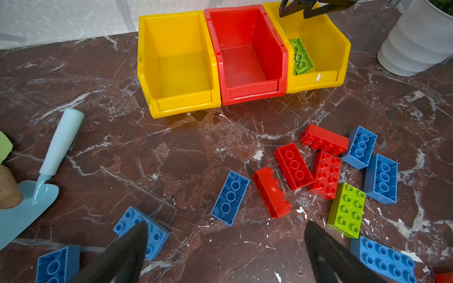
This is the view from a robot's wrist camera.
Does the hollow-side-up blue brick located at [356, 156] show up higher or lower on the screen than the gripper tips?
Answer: higher
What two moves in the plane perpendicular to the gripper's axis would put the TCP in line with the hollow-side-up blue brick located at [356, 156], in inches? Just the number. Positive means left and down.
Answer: -8.4, 2.0
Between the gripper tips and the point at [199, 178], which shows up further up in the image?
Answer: the point at [199, 178]
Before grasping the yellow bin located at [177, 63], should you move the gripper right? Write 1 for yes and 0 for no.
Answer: 0
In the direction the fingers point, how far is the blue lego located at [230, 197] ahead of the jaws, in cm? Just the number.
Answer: 10.7
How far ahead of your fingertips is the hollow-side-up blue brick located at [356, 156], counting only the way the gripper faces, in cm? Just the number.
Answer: 15.6
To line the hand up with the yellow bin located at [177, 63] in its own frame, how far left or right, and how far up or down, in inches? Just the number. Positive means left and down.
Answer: 4.2, -2.8
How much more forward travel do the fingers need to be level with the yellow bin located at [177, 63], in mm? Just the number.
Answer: 325
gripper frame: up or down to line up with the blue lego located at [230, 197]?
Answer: down
